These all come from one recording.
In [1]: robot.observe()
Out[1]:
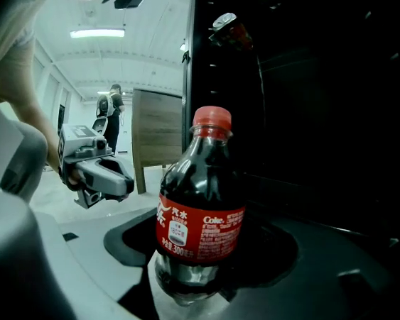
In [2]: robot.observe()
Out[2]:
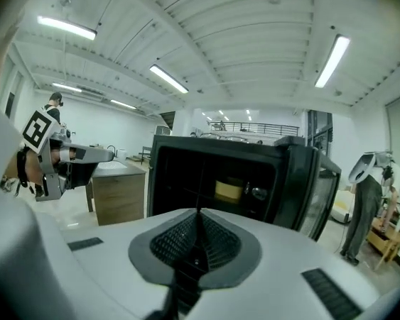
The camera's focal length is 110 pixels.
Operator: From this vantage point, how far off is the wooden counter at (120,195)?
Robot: 756 mm
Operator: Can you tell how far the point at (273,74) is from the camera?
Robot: 1602 mm
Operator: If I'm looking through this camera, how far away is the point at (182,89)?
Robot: 2432 mm
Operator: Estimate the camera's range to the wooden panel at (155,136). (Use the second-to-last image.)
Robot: 719 mm
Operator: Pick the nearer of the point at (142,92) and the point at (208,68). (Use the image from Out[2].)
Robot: The point at (208,68)
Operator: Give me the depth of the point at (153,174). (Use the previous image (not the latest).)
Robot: 1180 mm
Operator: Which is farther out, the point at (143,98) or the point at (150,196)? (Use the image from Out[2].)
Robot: The point at (143,98)
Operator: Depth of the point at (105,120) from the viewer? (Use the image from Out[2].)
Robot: 3817 mm
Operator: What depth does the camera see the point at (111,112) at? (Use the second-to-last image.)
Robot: 1543 mm
